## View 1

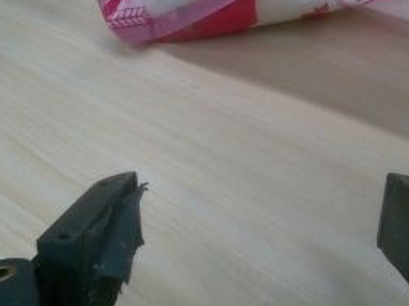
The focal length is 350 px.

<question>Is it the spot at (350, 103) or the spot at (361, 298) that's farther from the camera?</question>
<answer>The spot at (350, 103).</answer>
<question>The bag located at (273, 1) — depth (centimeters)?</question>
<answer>Roughly 15.6 centimeters.</answer>
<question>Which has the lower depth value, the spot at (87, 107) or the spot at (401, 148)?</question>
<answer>The spot at (401, 148).</answer>
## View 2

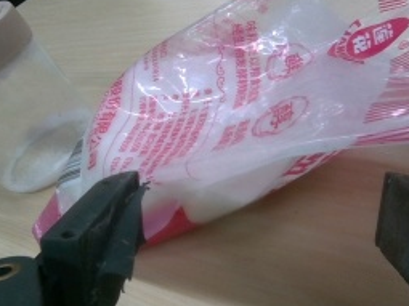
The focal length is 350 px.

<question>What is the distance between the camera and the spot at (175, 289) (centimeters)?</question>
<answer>Roughly 15.0 centimeters.</answer>
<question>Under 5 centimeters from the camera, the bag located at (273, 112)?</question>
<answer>Nope.</answer>
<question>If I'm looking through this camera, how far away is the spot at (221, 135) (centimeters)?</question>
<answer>Roughly 12.3 centimeters.</answer>
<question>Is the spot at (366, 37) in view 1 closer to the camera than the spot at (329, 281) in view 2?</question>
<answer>Nope.</answer>
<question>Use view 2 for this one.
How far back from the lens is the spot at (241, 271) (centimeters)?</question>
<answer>Roughly 14.4 centimeters.</answer>
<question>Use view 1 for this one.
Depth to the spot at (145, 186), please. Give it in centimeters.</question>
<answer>Roughly 14.2 centimeters.</answer>
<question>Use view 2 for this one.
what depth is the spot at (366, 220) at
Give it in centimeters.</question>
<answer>Roughly 13.9 centimeters.</answer>
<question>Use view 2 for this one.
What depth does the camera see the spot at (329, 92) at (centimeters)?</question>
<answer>Roughly 11.2 centimeters.</answer>
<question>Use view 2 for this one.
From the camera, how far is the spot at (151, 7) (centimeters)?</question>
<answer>Roughly 39.7 centimeters.</answer>
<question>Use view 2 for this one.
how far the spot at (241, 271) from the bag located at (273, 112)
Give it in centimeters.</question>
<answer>Roughly 6.9 centimeters.</answer>
